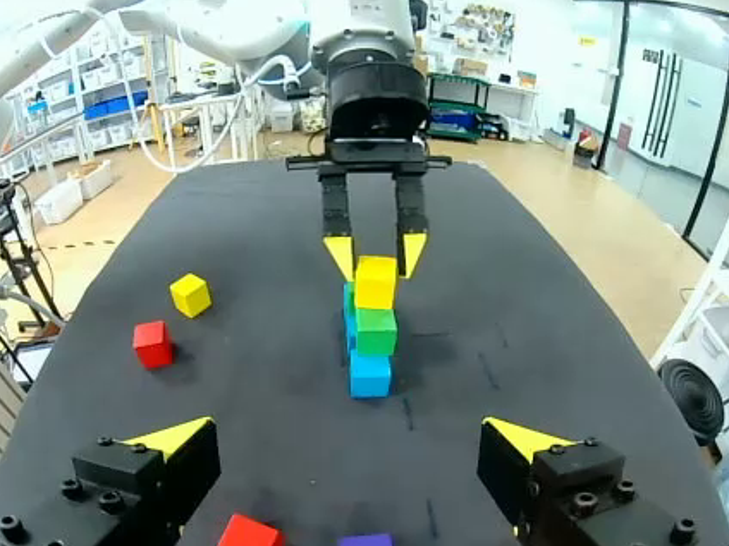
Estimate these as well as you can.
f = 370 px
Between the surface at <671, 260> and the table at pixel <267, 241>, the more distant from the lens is the surface at <671, 260>.
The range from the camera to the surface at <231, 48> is 0.29 meters.
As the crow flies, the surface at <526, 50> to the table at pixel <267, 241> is 4.85 meters.
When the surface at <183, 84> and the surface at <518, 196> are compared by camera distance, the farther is the surface at <183, 84>.
